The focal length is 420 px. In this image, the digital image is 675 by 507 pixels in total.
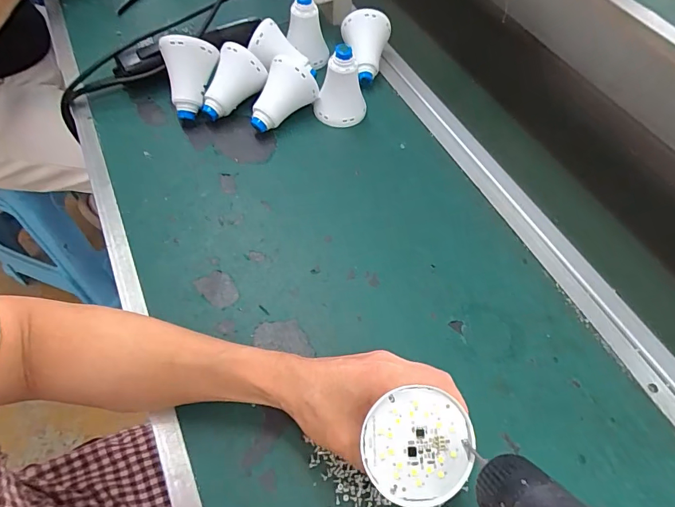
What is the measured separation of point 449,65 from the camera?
578 mm

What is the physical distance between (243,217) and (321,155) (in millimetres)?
121

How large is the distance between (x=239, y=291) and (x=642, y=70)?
0.531 meters

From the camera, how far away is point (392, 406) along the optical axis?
0.245 m

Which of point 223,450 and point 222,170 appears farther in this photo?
point 222,170

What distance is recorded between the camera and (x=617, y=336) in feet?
1.258

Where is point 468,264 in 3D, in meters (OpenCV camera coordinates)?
(0.131, 0.011, 0.420)

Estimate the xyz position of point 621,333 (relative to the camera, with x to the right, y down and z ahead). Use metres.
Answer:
(0.261, 0.073, 0.384)

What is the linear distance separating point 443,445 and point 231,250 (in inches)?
10.32

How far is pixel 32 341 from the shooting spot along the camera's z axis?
0.292 m

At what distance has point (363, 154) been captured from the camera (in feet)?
1.599

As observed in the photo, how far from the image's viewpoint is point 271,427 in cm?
32.7

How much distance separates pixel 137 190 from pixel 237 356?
0.254 m

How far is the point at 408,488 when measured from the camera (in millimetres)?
240

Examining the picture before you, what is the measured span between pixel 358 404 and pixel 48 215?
2.998 ft

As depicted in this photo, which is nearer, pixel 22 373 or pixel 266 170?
pixel 22 373

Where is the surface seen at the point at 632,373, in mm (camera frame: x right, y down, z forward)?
(260, 106, 368)

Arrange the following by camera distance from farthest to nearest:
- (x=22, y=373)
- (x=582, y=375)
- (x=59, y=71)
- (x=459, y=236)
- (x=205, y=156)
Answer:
(x=59, y=71) → (x=205, y=156) → (x=459, y=236) → (x=582, y=375) → (x=22, y=373)

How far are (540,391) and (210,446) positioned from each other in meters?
0.274

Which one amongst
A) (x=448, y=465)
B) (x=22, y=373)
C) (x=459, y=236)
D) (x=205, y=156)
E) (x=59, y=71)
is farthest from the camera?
(x=59, y=71)

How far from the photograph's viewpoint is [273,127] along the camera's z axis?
49.5cm

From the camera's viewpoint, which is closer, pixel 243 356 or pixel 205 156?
pixel 243 356

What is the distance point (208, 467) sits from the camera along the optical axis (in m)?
0.310
